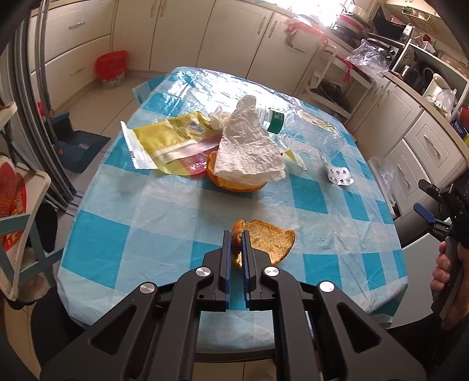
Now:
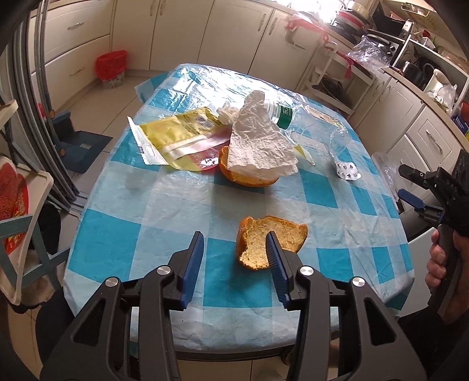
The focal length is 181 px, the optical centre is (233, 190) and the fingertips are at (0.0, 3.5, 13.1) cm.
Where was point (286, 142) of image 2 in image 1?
[275, 148]
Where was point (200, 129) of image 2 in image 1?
[191, 134]
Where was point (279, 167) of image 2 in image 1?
[266, 173]
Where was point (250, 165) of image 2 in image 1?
[236, 170]
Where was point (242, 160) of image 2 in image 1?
[229, 166]
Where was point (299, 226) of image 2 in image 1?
[285, 232]
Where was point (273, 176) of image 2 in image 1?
[259, 182]
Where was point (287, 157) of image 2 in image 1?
[274, 163]
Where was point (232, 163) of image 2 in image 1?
[219, 168]
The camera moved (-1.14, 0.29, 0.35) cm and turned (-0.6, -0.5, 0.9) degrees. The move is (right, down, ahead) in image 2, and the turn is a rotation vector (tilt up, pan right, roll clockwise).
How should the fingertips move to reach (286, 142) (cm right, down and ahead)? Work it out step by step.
Same point in image 1: (275, 148)
Lens distortion: too large to triangulate
Depth by eye ≈ 18.4 cm
Right of the camera ≈ 5.8 cm
Down from the camera ≈ -5.1 cm
From the fingertips = (right, down, depth) − fingertips = (5.8, -5.1, 18.4) − (0.0, 3.5, 13.1) = (5.8, -8.6, 5.3) cm
Between the fingers? no
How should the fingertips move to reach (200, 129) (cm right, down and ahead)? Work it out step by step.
Same point in image 1: (191, 134)
Lens distortion: small
Without the rotation = (191, 134) rotated by (0.6, 0.5, -0.9) degrees = (192, 133)
Parallax in x = 192 − 200 = -8 px, too small to triangulate
Depth by eye ≈ 21.6 cm
Right of the camera ≈ -4.1 cm
Down from the camera ≈ -7.6 cm
From the fingertips = (right, down, depth) − fingertips = (-4.1, -7.6, 21.6) − (0.0, 3.5, 13.1) = (-4.1, -11.1, 8.5) cm
Between the fingers? no
